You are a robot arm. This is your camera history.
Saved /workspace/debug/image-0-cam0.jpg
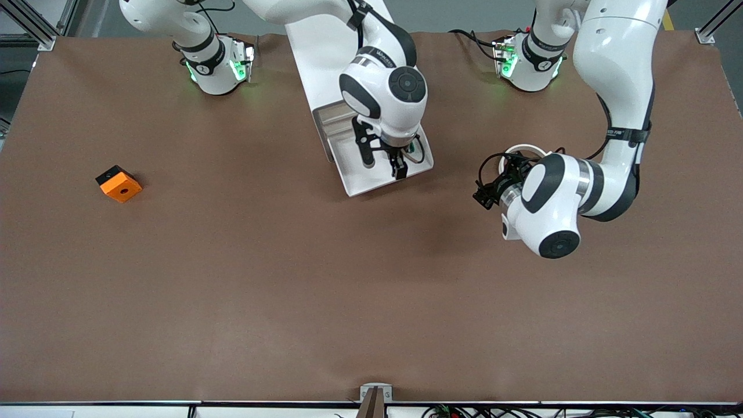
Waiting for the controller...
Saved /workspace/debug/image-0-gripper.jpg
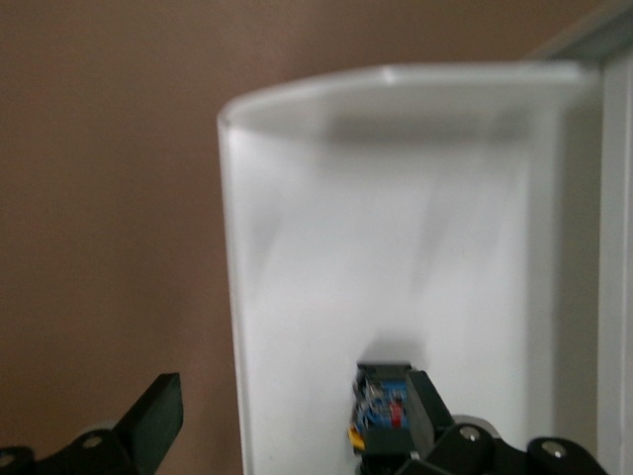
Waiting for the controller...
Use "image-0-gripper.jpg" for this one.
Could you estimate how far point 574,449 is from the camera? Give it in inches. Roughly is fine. 4
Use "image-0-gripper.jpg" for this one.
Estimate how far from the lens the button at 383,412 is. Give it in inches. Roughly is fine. 9
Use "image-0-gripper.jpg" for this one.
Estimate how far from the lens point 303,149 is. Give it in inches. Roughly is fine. 9
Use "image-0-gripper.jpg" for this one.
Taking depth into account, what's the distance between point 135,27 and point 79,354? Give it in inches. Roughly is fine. 10
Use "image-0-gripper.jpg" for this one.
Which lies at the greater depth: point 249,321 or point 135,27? point 135,27
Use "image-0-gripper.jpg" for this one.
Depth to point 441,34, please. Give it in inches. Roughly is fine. 12
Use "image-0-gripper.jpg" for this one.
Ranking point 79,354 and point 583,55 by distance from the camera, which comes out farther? point 79,354
